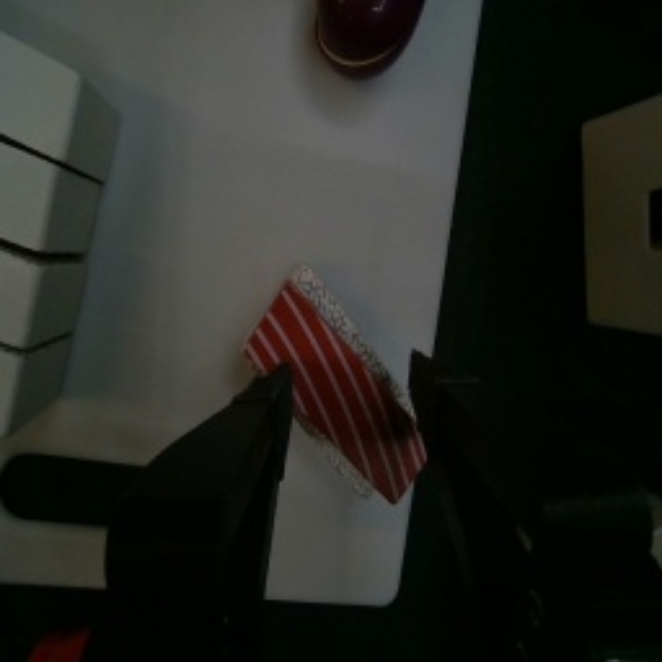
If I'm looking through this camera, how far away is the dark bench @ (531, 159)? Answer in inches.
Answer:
about 7.9 inches
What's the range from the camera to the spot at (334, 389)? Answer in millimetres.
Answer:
about 148 millimetres
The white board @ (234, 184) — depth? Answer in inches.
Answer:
about 6.8 inches
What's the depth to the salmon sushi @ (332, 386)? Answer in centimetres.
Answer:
about 14.8 centimetres
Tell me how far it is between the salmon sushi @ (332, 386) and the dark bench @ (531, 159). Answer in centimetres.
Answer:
about 13.6 centimetres
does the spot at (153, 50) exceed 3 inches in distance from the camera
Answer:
yes
